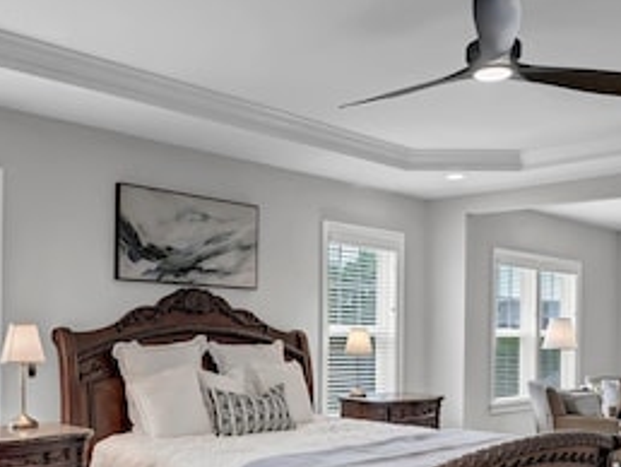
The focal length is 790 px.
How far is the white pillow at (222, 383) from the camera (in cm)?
462.5
